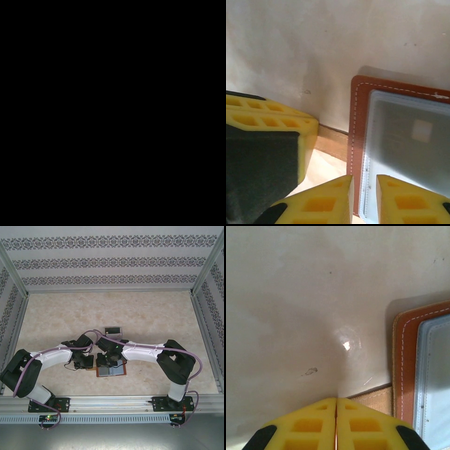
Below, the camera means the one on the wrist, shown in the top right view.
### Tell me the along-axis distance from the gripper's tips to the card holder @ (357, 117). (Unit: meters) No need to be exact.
0.03 m or so.

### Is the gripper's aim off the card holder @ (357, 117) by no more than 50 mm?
Yep.

